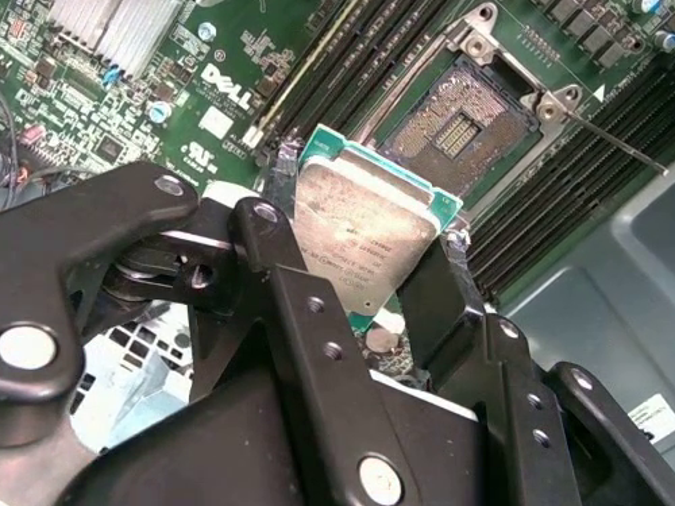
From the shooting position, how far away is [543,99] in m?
0.246

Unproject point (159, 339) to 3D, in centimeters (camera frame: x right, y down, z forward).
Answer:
(-10.9, 5.3, 32.4)

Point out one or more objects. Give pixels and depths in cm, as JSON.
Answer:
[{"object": "cpu", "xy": [358, 231], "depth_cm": 14.7}]

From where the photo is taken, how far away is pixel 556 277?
0.287m

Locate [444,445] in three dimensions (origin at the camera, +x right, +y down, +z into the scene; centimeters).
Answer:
(1.7, 3.0, 8.3)

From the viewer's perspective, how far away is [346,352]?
8.2 cm

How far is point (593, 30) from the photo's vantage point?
0.762 feet

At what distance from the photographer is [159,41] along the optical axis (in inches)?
9.40

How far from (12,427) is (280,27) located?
21.6 cm

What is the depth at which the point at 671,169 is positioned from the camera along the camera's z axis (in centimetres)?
26.4

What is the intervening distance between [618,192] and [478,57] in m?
0.102

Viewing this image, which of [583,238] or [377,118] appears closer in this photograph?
[377,118]

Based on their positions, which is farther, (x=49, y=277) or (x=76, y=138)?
(x=76, y=138)

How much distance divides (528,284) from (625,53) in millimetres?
123

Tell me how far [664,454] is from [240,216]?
0.173m

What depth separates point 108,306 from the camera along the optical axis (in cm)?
10.5

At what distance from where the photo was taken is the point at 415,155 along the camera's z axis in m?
0.262

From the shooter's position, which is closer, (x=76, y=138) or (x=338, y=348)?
(x=338, y=348)
